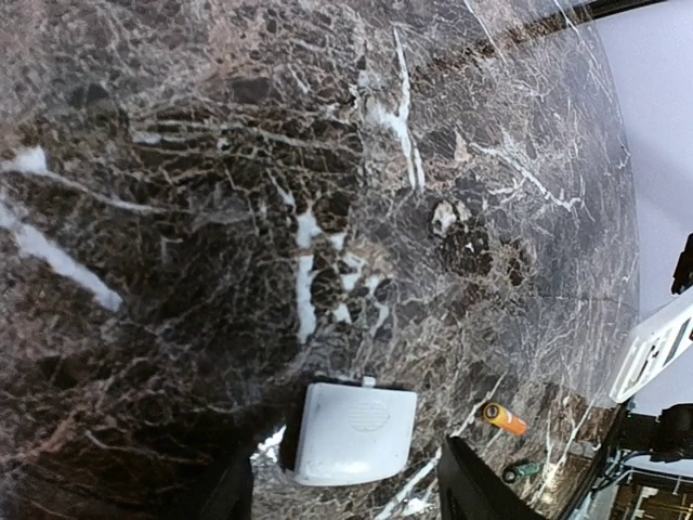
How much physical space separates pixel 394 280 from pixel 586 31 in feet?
1.815

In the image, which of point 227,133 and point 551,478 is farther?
point 551,478

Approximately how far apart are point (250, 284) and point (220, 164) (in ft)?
0.110

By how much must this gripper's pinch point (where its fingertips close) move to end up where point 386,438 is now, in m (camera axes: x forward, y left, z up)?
(0.031, -0.015, -0.010)

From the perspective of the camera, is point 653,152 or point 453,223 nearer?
point 453,223

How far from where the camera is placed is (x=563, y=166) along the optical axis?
24.6 cm

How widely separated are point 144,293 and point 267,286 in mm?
34

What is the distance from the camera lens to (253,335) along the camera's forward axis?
100 mm

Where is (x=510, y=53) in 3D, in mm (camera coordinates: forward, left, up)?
(203, -115, 138)

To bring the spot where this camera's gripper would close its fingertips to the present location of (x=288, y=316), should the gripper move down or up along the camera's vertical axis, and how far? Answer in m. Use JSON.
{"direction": "up", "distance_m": 0.038}

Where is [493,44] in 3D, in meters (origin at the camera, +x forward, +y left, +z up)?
(0.188, -0.096, 0.133)

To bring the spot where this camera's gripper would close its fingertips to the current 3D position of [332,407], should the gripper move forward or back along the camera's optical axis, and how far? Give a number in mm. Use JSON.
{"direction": "forward", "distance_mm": 19}

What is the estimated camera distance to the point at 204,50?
9.0 centimetres

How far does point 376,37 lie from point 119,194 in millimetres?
112

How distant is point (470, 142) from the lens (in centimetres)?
16.4

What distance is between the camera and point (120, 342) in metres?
0.078

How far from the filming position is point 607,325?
34.1cm

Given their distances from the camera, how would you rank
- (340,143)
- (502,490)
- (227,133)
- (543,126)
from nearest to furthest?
(502,490)
(227,133)
(340,143)
(543,126)

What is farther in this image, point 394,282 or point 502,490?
point 394,282

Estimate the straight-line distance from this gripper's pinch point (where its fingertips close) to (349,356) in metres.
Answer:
0.035

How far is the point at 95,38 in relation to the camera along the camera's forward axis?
71 millimetres

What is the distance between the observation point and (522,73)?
0.212 metres

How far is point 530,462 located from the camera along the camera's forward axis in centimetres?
21.7

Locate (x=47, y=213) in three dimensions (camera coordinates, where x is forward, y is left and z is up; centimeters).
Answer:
(6.8, 6.7, 1.1)

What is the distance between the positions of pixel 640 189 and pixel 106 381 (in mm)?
780

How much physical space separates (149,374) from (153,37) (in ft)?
0.294

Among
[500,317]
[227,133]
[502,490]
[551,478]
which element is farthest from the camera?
[551,478]
